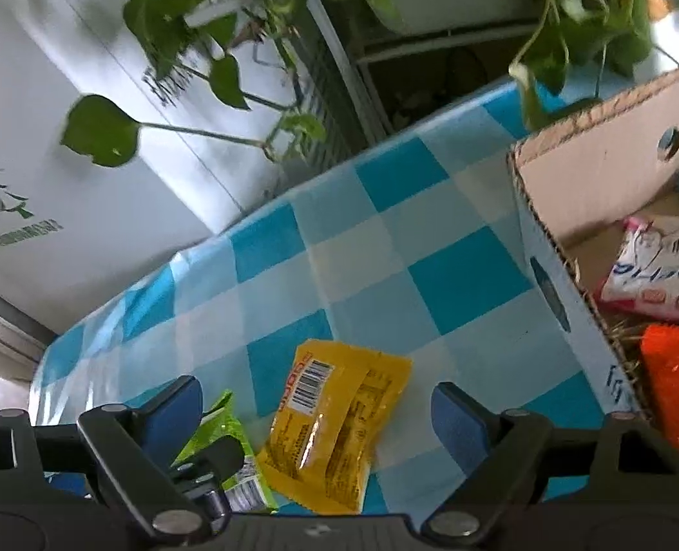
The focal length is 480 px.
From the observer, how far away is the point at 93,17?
0.814 ft

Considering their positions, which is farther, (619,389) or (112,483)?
(619,389)

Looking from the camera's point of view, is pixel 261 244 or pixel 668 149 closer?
pixel 668 149

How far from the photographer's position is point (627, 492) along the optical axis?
57 mm

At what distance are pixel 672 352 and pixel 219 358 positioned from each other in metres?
0.255

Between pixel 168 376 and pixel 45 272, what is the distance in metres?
0.303

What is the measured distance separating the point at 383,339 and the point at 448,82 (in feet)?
1.865

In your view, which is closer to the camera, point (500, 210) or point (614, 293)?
point (614, 293)

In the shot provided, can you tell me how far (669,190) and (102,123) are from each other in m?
0.309

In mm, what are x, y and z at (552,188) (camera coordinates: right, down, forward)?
(95, -38, 197)

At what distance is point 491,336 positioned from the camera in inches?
9.30

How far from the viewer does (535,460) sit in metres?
0.073

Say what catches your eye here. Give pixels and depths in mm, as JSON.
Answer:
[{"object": "green packet", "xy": [249, 470], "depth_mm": 227}, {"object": "cardboard box", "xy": [608, 155], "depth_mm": 191}, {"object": "yellow packet", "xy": [337, 438], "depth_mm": 215}]

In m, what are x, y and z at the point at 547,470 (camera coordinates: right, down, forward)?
(0.040, 0.037, 0.080)

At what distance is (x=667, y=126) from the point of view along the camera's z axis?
0.613ft

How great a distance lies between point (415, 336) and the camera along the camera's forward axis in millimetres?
255

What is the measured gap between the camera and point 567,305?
0.188 m

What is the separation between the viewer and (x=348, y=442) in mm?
212
